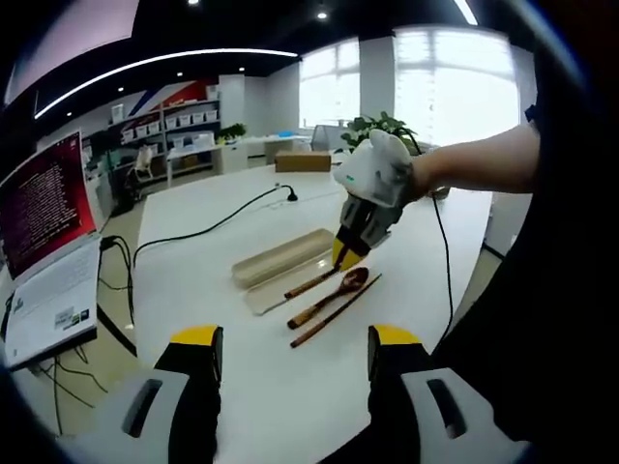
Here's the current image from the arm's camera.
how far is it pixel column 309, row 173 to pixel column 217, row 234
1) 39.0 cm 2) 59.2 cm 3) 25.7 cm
2
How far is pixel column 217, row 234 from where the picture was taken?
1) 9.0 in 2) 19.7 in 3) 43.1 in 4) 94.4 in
2
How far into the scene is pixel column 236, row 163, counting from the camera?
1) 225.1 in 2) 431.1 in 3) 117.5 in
3
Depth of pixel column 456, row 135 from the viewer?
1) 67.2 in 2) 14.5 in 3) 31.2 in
1
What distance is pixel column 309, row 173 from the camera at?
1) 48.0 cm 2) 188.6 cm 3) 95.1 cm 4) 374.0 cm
3
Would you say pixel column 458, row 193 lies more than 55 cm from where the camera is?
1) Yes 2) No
1
